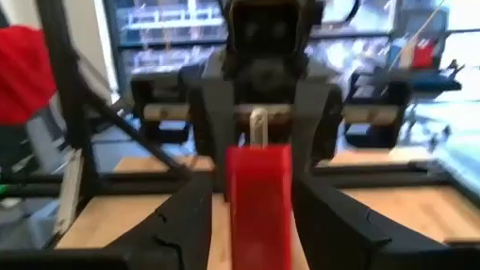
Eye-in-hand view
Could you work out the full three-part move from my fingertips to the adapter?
right 0.00 m, then down 0.02 m, then forward 0.01 m
